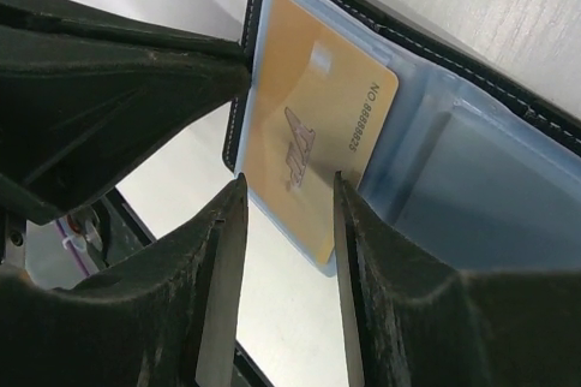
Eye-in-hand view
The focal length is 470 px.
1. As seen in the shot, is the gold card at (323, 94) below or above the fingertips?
above
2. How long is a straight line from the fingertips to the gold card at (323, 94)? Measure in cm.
3.2 centimetres
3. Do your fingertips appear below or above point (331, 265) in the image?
above
